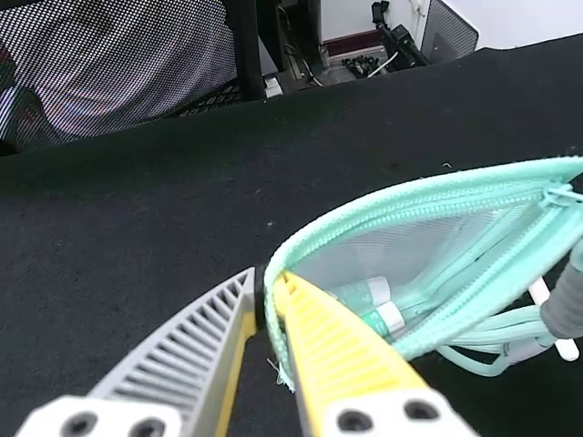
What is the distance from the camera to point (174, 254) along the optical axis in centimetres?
38.9

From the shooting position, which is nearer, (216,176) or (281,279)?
(281,279)

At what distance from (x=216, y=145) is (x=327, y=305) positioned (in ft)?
1.219

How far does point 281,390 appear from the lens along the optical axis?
11.83 inches

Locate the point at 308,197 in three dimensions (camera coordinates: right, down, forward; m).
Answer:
(0.017, -0.034, 0.385)

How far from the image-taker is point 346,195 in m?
0.375

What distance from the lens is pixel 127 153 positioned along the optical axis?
0.492 m

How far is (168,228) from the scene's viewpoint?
40.9cm

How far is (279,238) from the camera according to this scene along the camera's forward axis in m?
0.368

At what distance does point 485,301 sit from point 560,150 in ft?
0.840

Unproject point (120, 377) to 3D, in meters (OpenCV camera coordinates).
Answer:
(-0.038, 0.032, 0.093)

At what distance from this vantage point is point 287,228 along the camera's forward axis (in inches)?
14.61

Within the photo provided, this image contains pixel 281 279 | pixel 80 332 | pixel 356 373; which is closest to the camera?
pixel 356 373

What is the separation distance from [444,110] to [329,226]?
0.312 m

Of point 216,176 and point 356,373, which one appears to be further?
point 216,176

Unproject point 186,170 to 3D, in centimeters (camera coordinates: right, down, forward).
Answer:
(-11.4, -6.8, 45.1)

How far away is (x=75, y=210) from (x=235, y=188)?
0.625ft

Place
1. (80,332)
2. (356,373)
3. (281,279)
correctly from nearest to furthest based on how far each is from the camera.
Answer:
(356,373), (281,279), (80,332)

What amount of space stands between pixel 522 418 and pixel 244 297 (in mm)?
226

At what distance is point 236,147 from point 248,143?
1.4cm

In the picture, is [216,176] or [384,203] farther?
[216,176]

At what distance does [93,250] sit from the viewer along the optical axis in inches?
16.53

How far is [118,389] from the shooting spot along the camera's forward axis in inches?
3.50
